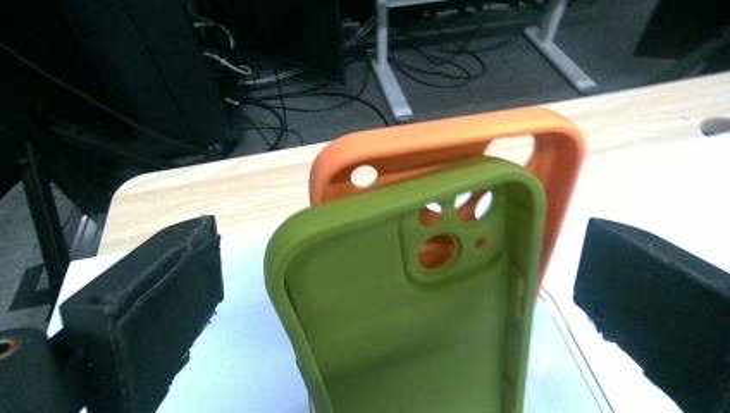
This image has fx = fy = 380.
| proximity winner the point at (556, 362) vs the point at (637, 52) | the point at (556, 362) |
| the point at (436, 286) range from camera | 11.2 cm |
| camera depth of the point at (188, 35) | 99.4 cm |
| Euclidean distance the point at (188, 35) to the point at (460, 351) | 112.5 cm |
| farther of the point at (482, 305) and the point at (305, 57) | the point at (305, 57) |
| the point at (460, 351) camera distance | 12.8 cm |
